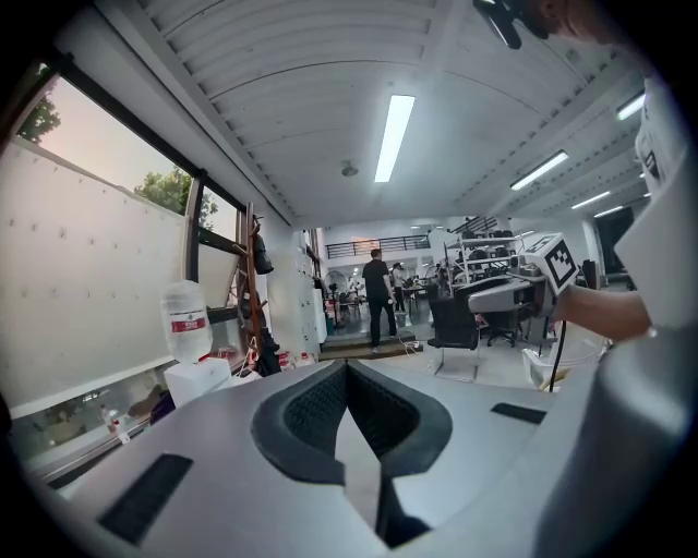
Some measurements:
Query: What's the distance from my viewpoint to the stand at (x=249, y=288)? Answer in centimetres. Roughly is fine. Don't use digits.
Result: Seventy-eight centimetres
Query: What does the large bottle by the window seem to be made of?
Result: It seems to be made of clear plastic.
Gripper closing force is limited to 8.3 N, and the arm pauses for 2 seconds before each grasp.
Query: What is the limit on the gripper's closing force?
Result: The gripper's closing force is limited to 8.3 N.
Query: Give the depth of the spot at (x=206, y=281) relative to the camera. Answer in centimetres. Roughly is fine. Don't use digits.
Result: One hundred forty-nine centimetres
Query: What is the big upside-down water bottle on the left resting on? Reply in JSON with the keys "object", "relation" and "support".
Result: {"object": "large water bottle", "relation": "on", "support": "white water dispenser"}
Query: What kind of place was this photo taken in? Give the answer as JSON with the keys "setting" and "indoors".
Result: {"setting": "large open workshop or office space", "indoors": true}
Query: How far away from the viewer does the person at (x=378, y=288) sit? Answer in centimetres. Roughly is fine. Don't use digits.
Result: Two hundred seventy-nine centimetres
